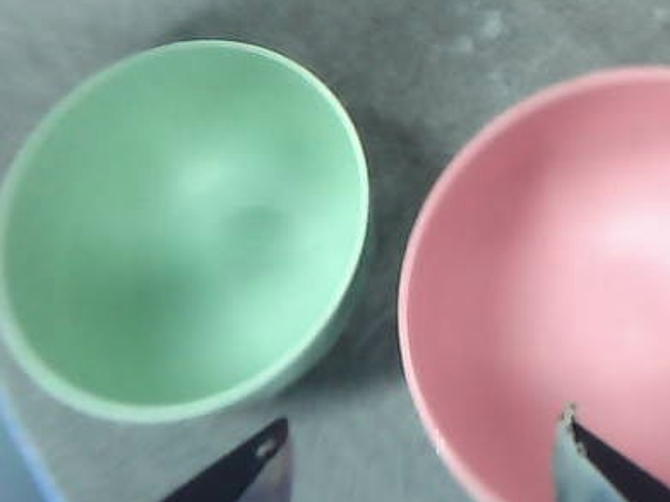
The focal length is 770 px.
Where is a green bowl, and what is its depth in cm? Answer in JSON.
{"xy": [180, 215], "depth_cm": 35.3}
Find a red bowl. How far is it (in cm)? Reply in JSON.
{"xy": [657, 249], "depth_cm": 30.2}
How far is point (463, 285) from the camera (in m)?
0.275
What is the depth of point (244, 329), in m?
0.334
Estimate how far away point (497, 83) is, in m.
0.351
